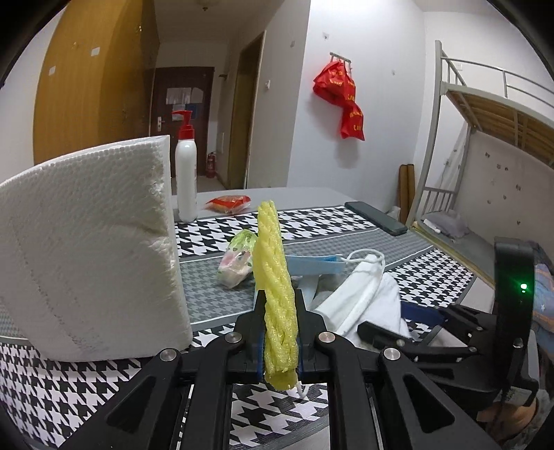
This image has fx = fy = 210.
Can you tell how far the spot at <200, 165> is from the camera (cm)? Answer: approx. 346 cm
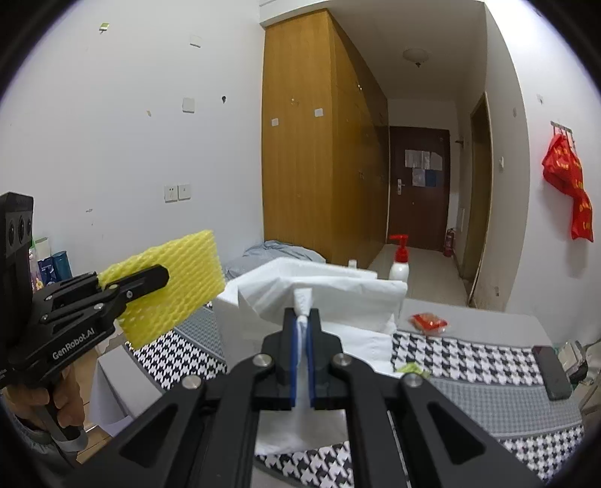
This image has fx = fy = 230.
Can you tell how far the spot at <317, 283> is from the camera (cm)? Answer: approx. 12 cm
